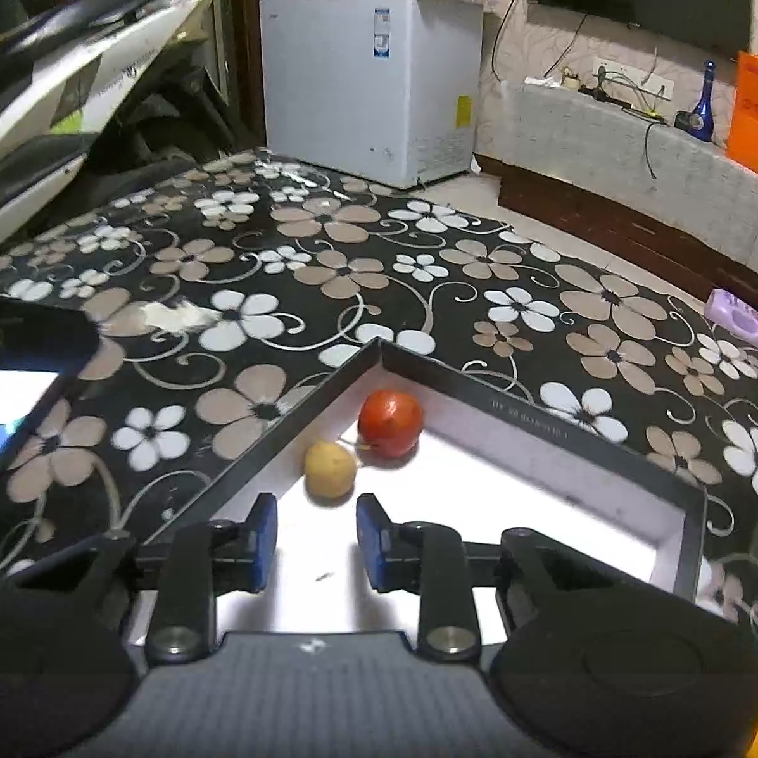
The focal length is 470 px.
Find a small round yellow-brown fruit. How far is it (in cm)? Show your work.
Location: (330, 467)
Endpoints: (326, 498), (333, 443)
Apparent size = √((333 − 326)² + (498 − 443)²) = 55 px
Physical size ≈ 2.4 cm
Distance from the camera = focal length × physical size ÷ apparent size = 470 × 2.4 ÷ 55 = 20.5 cm
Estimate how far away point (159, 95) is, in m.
1.070
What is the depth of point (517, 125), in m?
1.380
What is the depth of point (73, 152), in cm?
82.7
